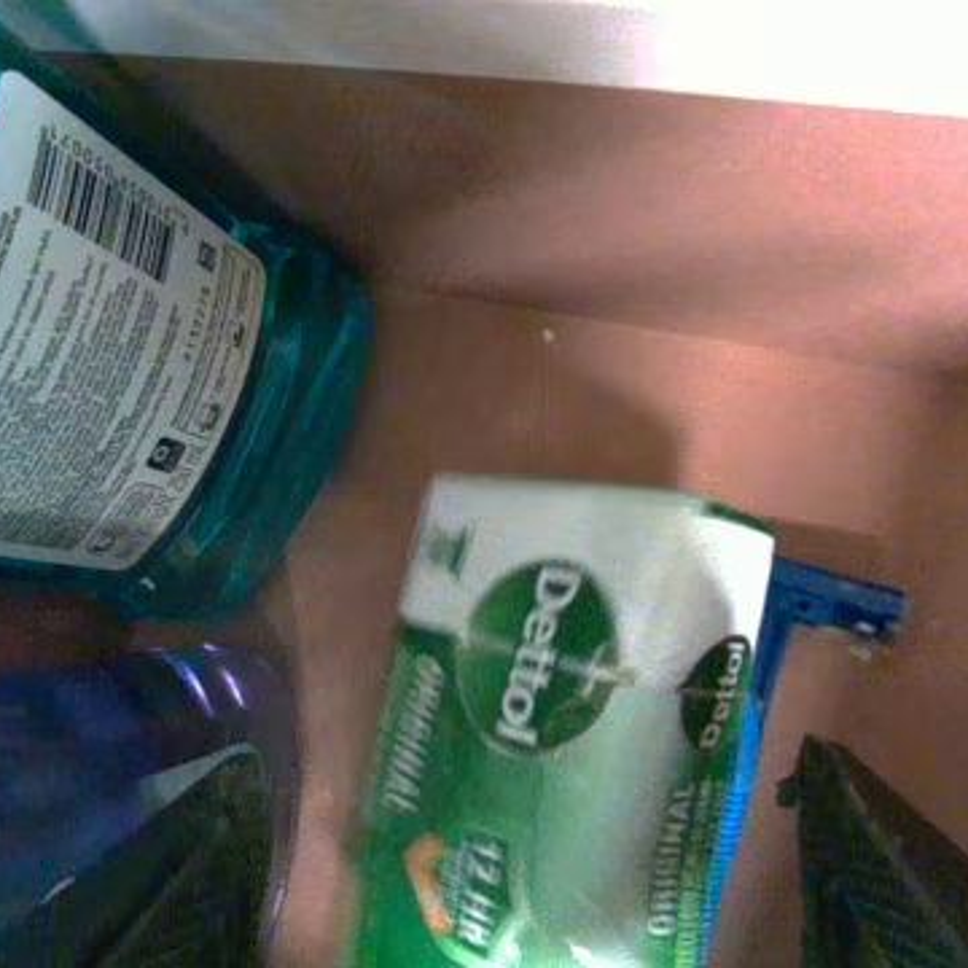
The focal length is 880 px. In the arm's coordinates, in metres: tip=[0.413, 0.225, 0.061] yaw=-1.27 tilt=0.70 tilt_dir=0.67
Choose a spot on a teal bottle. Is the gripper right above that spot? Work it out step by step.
Teal bottle: at (6, 361)
Spot straight below the gripper: (607, 752)
Error right in the picture: about -0.059 m
Error up in the picture: about 0.051 m
Picture right, in the arm's axes = (cos(yaw), sin(yaw)) = (cos(-1.27), sin(-1.27)) = (0.296, -0.955)
Picture up, in the arm's axes = (-sin(yaw), cos(yaw)) = (0.955, 0.296)
Move = error right * picture right + error up * picture up = -0.059 * (0.296, -0.955) + 0.051 * (0.955, 0.296) = (0.031, 0.071) m
New position = tip + move = (0.413, 0.225) + (0.031, 0.071) = (0.444, 0.296) m
Distance to move = sqrt(0.031^2 + 0.071^2) = 0.077 m
Lined up (within 0.02 m)? 0.077 >= 0.02, so no
